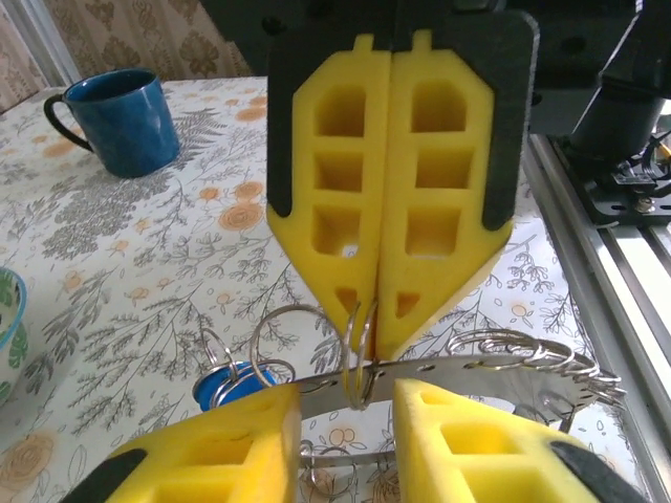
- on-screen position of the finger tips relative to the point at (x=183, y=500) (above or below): Above.
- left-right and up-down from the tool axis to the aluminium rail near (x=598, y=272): Right by 180mm and down by 66mm.
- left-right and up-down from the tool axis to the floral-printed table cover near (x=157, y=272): Left by 145mm and down by 82mm.
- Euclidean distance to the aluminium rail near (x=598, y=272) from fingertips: 263mm.
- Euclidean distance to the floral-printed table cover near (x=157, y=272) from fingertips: 269mm.
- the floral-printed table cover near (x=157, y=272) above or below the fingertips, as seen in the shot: Above.
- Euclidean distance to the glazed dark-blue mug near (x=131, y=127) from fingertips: 395mm.
